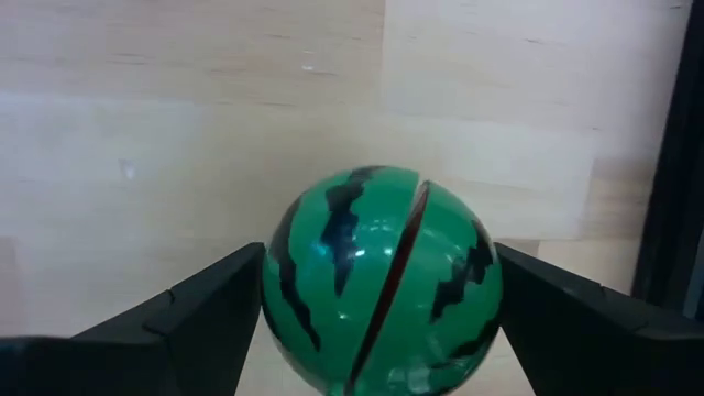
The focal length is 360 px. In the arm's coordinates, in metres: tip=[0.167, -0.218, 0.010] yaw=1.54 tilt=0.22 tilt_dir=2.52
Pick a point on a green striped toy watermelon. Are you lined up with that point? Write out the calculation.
Green striped toy watermelon: pixel (378, 279)
Where the gripper would land: (385, 256)
Error right in the image ~ -0.009 m
Error up in the image ~ 0.008 m, ignoring height (the point only appears below the landing spot because of the viewpoint)
Image right, in the arm's axes = (cos(yaw), sin(yaw)) = (cos(1.54), sin(1.54)) = (0.031, 1.000)
Image up, in the arm's axes = (-sin(yaw), cos(yaw)) = (-1.000, 0.031)
Move = error right * image right + error up * image up = -0.009 * (0.031, 1.000) + 0.008 * (-1.000, 0.031) = (-0.008, -0.009) m
New position = tip + move = (0.167, -0.218) + (-0.008, -0.009) = (0.159, -0.227) m
Distance to move = sqrt((-0.008)**2 + (-0.009)**2) = 0.012 m
Lined up (within 0.02 m)? 0.012 < 0.02, so yes
